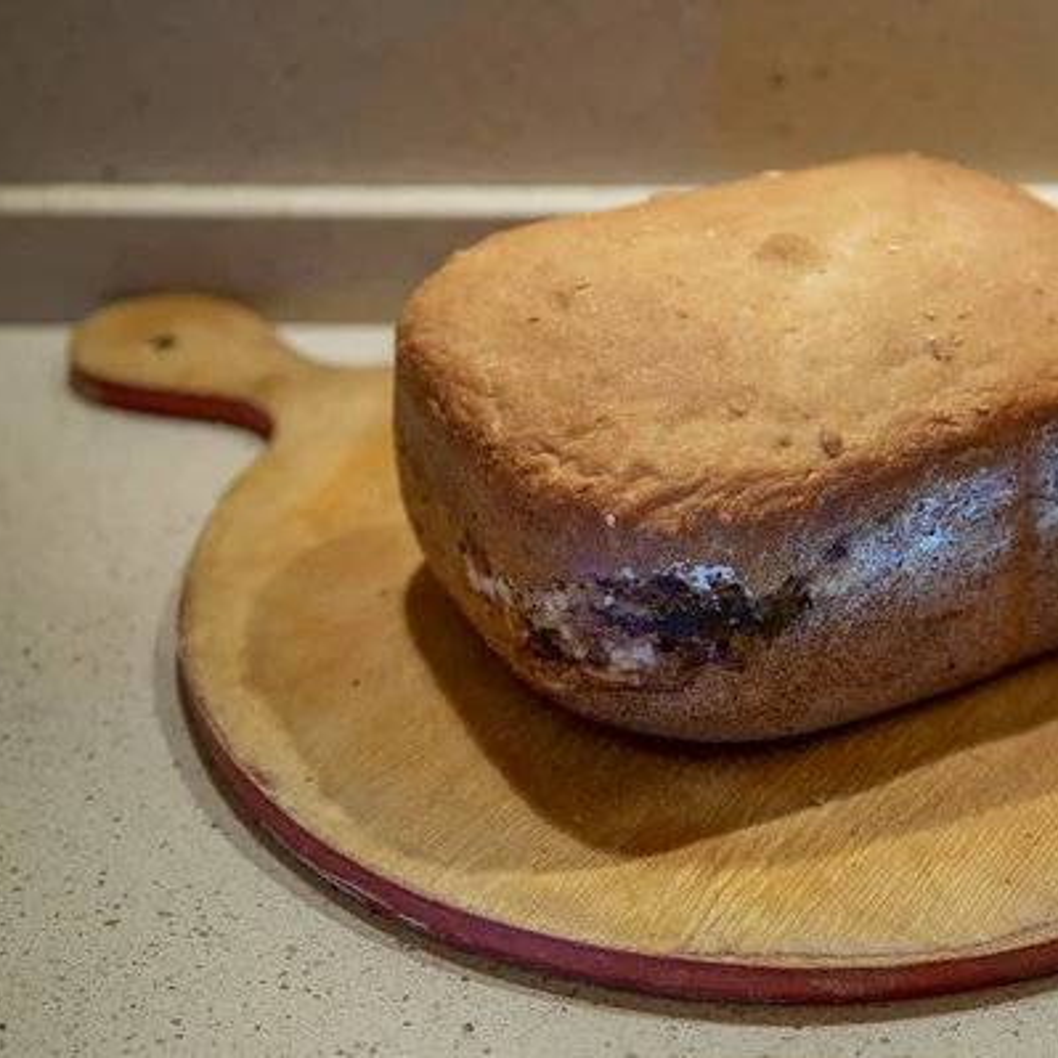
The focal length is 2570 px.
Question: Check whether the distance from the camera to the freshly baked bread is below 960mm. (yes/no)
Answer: yes

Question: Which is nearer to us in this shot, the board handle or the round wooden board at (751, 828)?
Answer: the round wooden board

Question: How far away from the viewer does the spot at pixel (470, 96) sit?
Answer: 780mm

